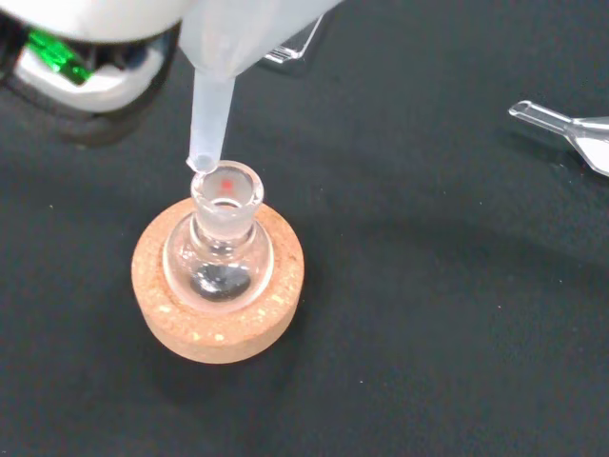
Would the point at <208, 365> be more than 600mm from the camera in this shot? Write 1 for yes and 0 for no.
0
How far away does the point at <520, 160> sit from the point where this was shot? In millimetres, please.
357mm.
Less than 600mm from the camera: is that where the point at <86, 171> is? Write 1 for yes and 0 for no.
1
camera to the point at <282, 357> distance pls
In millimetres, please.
280mm.
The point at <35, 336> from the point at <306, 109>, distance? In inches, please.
7.7in.
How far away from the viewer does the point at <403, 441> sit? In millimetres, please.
268mm.
